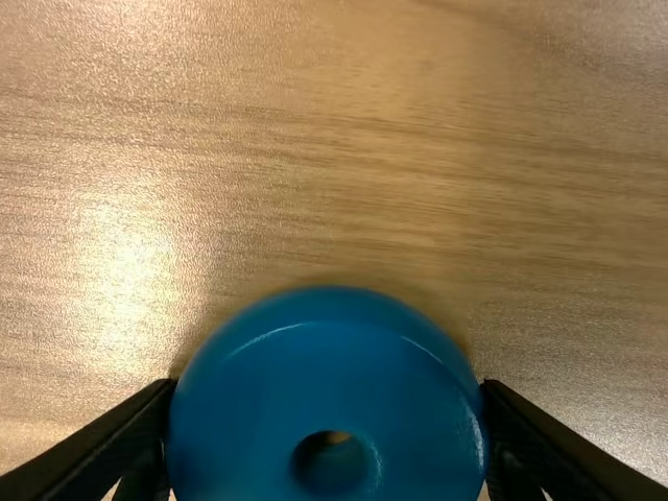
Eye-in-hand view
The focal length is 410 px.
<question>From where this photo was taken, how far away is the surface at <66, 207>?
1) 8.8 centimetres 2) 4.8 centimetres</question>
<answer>1</answer>
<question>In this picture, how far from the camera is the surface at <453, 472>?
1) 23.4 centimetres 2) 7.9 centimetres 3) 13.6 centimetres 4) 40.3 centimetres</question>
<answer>2</answer>
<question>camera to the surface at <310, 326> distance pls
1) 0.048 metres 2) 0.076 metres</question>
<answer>2</answer>
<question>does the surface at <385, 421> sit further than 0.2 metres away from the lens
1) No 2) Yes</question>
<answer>1</answer>
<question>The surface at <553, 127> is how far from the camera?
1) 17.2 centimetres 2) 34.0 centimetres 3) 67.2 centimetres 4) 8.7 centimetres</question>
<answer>4</answer>
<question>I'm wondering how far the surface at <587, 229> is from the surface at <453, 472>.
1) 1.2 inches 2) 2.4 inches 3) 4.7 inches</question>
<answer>2</answer>
